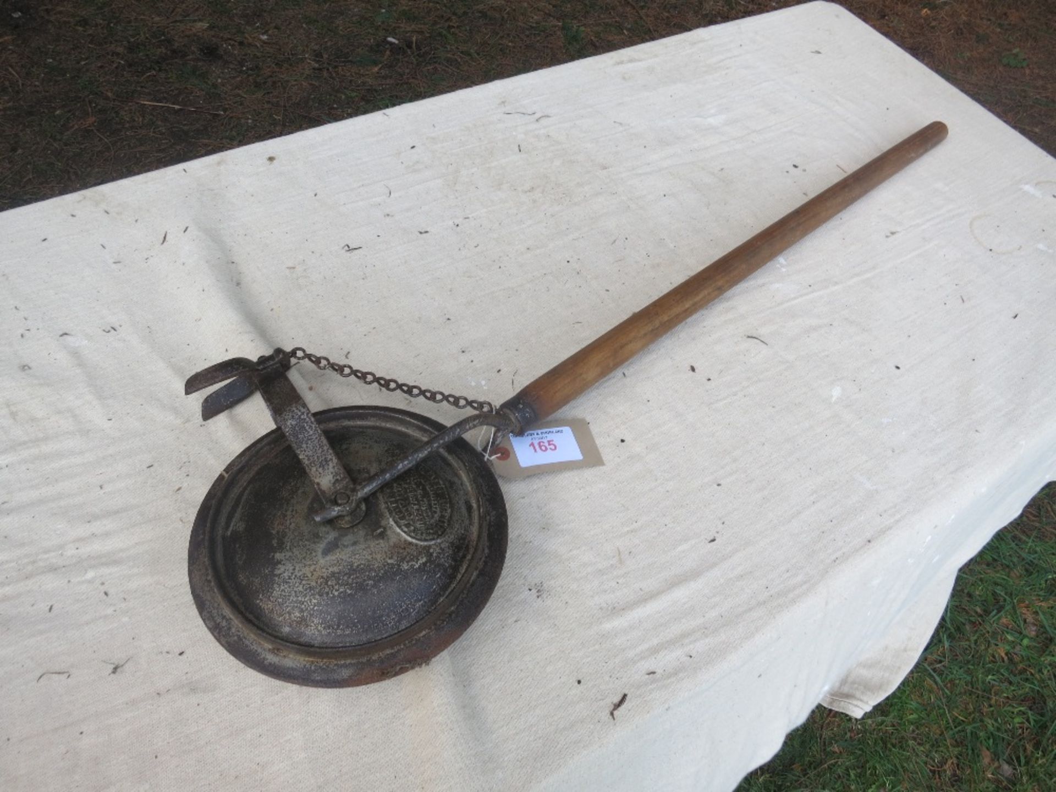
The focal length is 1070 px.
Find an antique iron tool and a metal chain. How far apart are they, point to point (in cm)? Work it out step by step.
Antique iron tool: pixel (402, 491), depth ≈ 97.1 cm
Metal chain: pixel (391, 383), depth ≈ 106.7 cm
Gap across the image ≈ 10.3 cm
Depth gap = 106.7 - 97.1 = 9.6 cm
Straight-line distance = √(gap across the image² + depth gap²) = √(10.3² + 9.6²) = 14.1 cm
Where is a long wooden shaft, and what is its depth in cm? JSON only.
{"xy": [712, 283], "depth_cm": 118.4}
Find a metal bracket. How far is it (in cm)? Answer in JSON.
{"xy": [281, 415], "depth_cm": 94.3}
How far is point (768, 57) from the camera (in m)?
1.597
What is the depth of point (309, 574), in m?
0.922
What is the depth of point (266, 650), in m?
0.895
